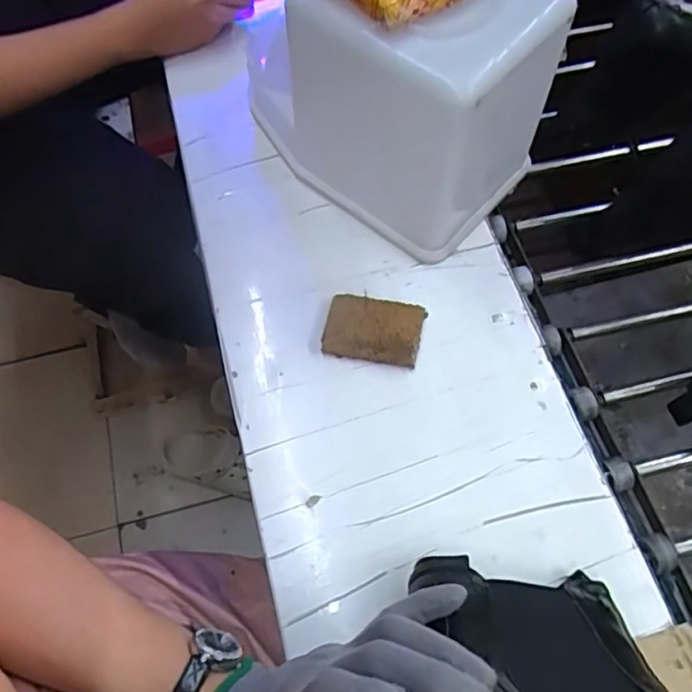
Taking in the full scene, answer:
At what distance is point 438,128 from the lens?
1.316 ft

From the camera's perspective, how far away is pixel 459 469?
1.381 ft

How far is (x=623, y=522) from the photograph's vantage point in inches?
15.98

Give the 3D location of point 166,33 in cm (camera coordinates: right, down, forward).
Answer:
(-17.7, -30.9, 60.6)

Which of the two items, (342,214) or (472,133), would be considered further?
(342,214)

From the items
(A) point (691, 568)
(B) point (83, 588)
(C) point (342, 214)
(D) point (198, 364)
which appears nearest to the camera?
(B) point (83, 588)

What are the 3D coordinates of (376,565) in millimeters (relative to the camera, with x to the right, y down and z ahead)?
(20, 140, 391)

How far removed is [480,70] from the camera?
373 mm

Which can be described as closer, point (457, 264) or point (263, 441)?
point (263, 441)

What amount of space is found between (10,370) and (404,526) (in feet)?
4.061

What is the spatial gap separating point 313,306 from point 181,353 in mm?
633

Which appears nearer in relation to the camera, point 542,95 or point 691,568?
point 542,95

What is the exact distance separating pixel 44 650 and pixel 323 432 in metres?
0.206

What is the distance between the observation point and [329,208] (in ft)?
1.724

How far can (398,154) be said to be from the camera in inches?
18.06

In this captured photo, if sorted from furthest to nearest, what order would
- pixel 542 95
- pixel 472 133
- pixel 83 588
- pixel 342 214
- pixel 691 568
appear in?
pixel 691 568 > pixel 342 214 > pixel 542 95 > pixel 472 133 > pixel 83 588

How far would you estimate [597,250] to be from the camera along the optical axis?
54.0 cm

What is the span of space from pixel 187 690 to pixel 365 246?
334 millimetres

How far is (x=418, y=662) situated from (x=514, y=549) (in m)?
0.166

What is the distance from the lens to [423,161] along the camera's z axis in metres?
0.440

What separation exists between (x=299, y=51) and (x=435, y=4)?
0.120 m

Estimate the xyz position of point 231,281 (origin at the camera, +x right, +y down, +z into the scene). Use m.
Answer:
(-0.094, -0.053, 0.501)

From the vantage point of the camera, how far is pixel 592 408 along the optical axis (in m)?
0.473
